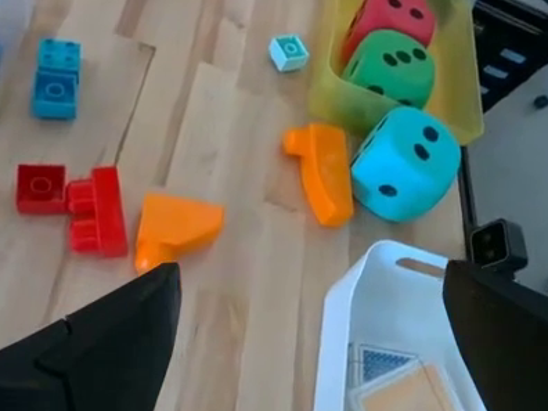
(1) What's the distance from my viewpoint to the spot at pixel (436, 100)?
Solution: About 0.533 m.
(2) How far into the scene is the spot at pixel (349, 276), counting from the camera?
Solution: About 0.349 m.
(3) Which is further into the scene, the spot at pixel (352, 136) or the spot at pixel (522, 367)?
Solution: The spot at pixel (352, 136).
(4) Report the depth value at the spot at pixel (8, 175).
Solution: About 0.342 m.
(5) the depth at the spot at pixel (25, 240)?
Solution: About 0.326 m.
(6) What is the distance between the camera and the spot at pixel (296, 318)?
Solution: About 0.375 m.
